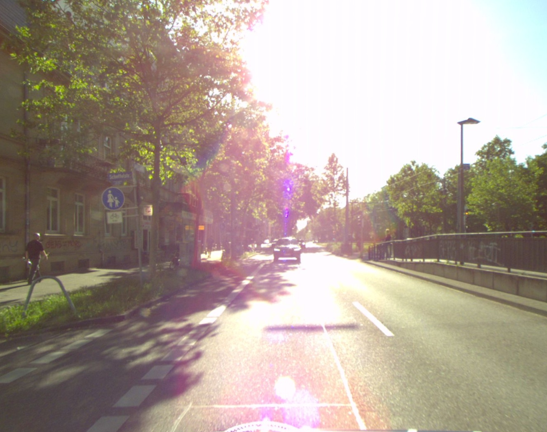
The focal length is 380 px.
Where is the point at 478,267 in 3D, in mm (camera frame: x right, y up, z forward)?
(5623, -1416, 9998)

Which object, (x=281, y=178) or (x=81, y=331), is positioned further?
(x=281, y=178)

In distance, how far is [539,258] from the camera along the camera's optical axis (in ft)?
24.9

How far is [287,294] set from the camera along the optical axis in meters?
10.8

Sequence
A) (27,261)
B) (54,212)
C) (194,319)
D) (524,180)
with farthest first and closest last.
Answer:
(524,180) > (54,212) > (27,261) > (194,319)

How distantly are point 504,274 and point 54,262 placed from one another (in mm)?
16075

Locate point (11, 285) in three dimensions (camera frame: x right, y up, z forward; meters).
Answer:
(-9.01, -2.44, 13.20)

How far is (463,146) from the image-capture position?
1158 cm

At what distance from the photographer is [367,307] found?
8.36 m

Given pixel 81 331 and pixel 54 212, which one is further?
pixel 54 212

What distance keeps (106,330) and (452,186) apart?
6365 cm

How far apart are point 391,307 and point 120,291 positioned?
23.7ft

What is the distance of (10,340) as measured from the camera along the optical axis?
258 inches

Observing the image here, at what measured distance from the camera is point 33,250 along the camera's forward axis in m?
12.8

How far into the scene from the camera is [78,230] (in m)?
17.5

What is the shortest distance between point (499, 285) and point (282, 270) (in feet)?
37.4

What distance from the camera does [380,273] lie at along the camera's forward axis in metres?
15.8

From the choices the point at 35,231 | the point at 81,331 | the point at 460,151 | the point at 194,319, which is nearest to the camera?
the point at 81,331

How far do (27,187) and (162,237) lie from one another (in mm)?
15751

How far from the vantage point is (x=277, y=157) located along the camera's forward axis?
1352 inches

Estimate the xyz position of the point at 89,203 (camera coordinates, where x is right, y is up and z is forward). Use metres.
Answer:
(-8.82, 0.56, 18.56)

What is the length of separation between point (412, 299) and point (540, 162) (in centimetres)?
5793
